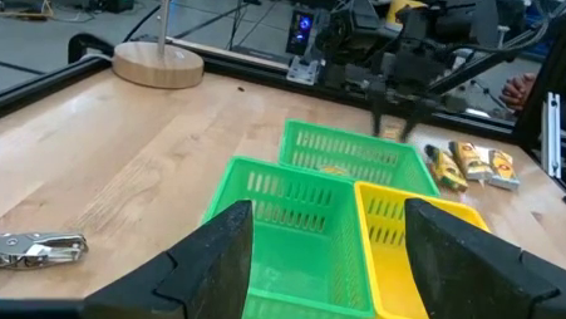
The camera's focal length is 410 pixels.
Prompt: What's the range from the camera to the spot at pixel [203, 133]? Report lengths in cm.
Response: 51.7 cm

Prompt: depth from camera for the packet at [446, 170]
Report lengths in cm.
Response: 52.7 cm

Prompt: Okay, the spot at pixel [267, 98] versus the spot at pixel [303, 195]: which one's closer to the camera?
Response: the spot at pixel [303, 195]

Prompt: Find the distance between the spot at pixel [101, 142] and the camera. Report lengths in cm.
Response: 44.7 cm

Prompt: Work out whether the spot at pixel [565, 119] or the spot at pixel [4, 45] is the more distant one.
Response: the spot at pixel [4, 45]

Prompt: How far is the spot at pixel [315, 86] from where the picture was taken? Report lengths in cm.
Response: 72.9 cm

Prompt: How long would a straight line from the spot at pixel [315, 86] to the spot at pixel [303, 195] be? Report lengths in cm.
Response: 39.5 cm

